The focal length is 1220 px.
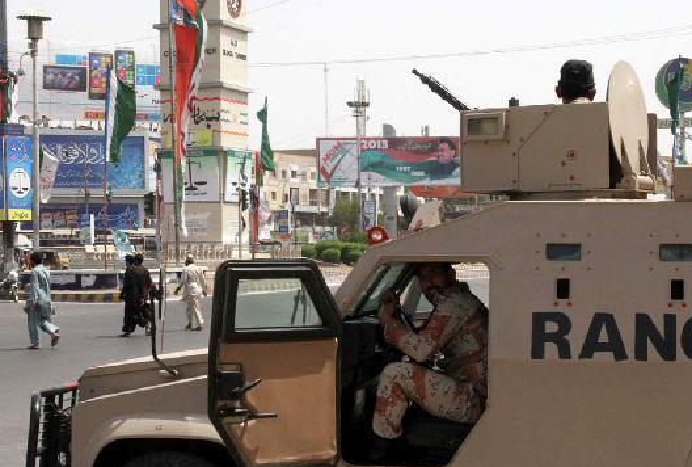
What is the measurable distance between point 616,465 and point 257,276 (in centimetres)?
188

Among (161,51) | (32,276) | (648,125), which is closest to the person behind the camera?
(648,125)

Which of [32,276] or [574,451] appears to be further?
[32,276]

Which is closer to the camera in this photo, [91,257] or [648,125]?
[648,125]

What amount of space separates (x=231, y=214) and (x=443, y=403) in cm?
6437

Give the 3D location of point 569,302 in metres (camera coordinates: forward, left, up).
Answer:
(5.57, -1.02, -0.31)

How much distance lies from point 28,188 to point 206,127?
75.7 feet

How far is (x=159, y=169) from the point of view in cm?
6338

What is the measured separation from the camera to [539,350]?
18.2 feet

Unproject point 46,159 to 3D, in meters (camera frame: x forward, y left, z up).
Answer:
(52.57, 12.85, 3.18)

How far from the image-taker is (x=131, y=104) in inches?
1601

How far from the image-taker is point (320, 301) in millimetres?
5851

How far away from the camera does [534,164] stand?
6.18 metres

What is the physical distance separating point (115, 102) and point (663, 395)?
120ft

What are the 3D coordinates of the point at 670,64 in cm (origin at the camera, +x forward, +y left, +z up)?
(3510, -933, 484)

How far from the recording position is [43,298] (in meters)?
20.8

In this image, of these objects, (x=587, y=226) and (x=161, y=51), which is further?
(x=161, y=51)

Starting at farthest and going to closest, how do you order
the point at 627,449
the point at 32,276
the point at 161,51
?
1. the point at 161,51
2. the point at 32,276
3. the point at 627,449

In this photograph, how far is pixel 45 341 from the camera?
2287 centimetres

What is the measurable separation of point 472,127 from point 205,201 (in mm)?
63420

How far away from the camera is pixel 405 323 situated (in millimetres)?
5988

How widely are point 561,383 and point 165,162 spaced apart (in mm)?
61997

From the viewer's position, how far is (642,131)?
6723 mm
